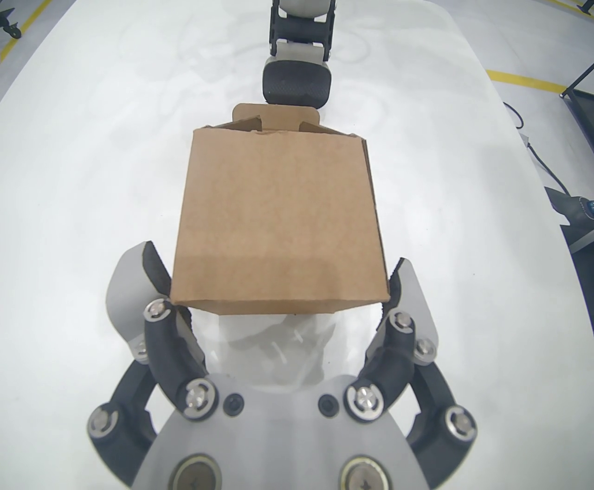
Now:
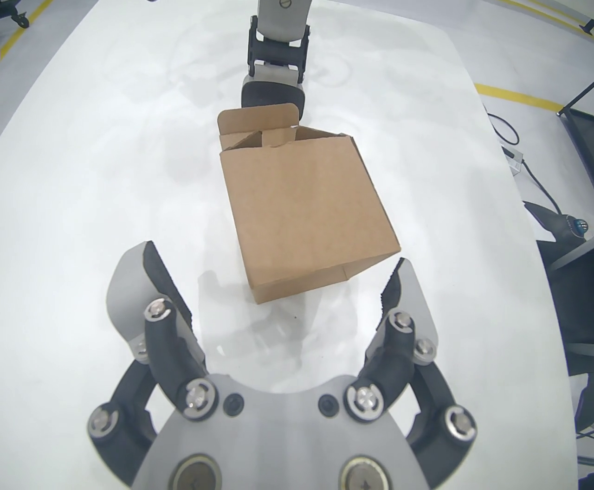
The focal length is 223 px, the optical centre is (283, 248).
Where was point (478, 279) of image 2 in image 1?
[501, 265]
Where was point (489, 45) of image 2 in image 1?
[487, 29]
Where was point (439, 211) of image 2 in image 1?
[453, 192]
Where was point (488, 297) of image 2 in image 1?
[513, 285]
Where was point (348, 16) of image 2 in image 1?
out of view
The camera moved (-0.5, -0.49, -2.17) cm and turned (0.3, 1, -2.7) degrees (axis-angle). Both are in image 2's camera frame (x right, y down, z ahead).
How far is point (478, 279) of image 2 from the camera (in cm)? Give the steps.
Match in image 1: (501, 265)
Lens distortion: too large to triangulate
Depth ~ 20.5 cm
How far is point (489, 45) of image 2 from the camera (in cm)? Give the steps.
Match in image 1: (487, 29)
Lens distortion: too large to triangulate
Depth ~ 141.8 cm
